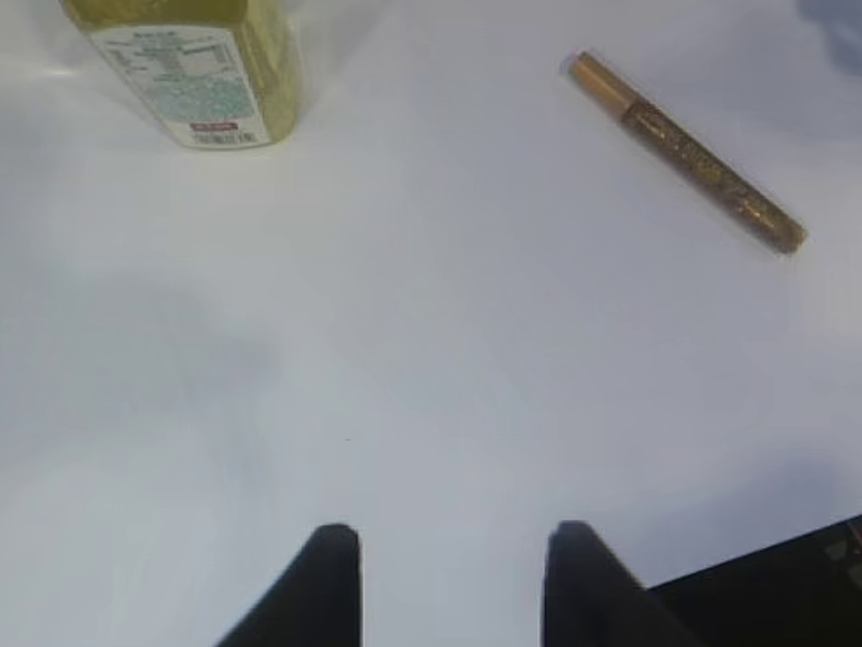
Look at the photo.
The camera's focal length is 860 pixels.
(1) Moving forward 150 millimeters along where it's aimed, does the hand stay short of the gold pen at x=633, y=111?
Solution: yes
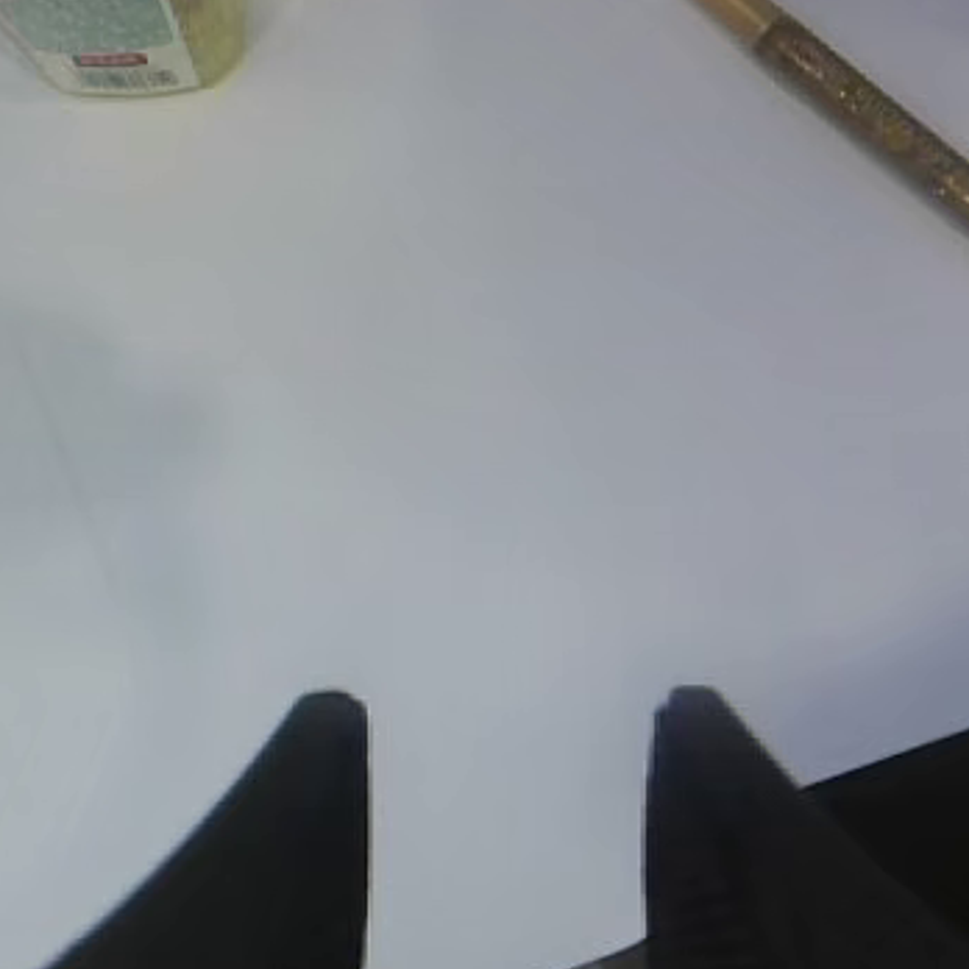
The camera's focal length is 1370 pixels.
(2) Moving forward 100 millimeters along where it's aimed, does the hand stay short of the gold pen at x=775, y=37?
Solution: yes
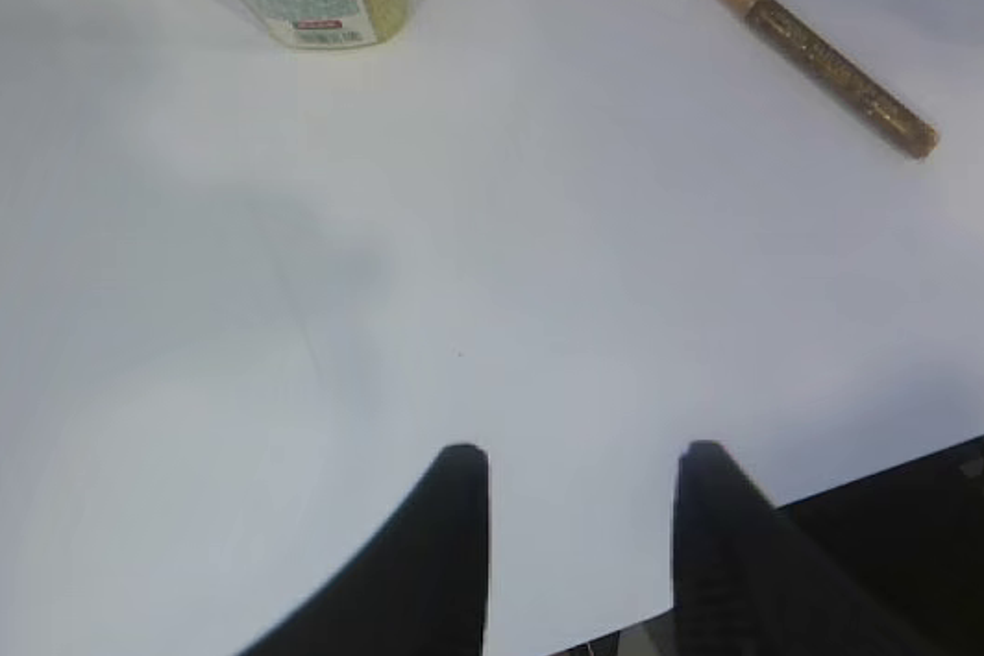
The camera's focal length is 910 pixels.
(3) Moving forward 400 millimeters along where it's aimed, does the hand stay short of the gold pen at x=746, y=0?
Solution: no
